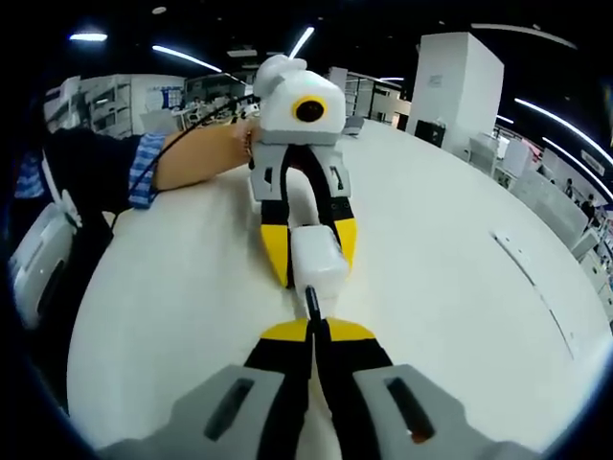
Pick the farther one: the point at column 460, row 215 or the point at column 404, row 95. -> point at column 404, row 95
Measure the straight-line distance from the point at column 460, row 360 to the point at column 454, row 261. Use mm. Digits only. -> 124
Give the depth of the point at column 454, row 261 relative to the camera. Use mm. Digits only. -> 195
